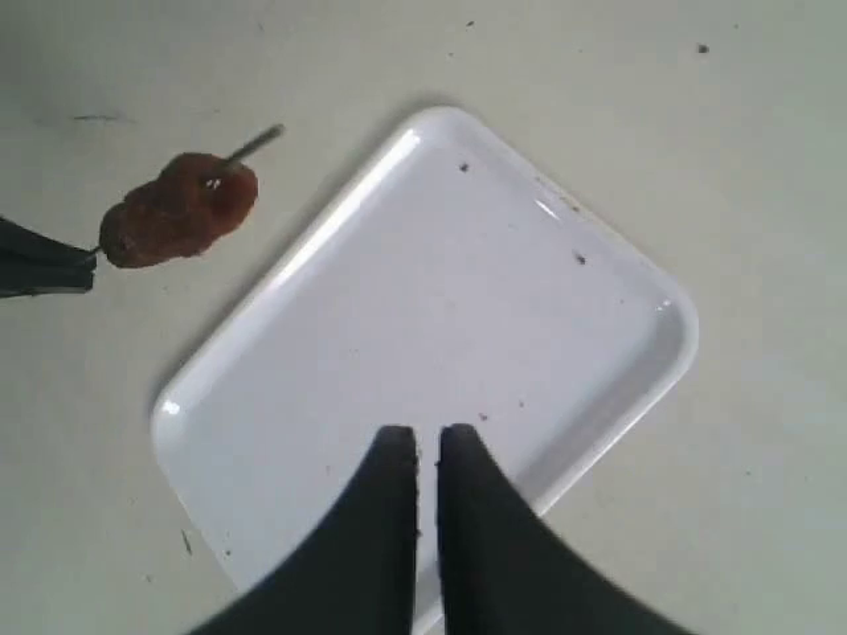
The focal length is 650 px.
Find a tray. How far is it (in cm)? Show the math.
Pixel: (454, 291)
Opposite edges: (236, 585), (580, 208)
Span in pixels = √((580 - 236)² + (585 - 208)²) = 510 px
Real span ≈ 26.3 cm
Distance from the camera = focal length · real span / span in pixels = 650 · 26.3 / 510 = 33.5 cm
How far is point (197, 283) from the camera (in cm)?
39.5
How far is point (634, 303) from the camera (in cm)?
29.9
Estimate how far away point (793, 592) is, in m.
0.26
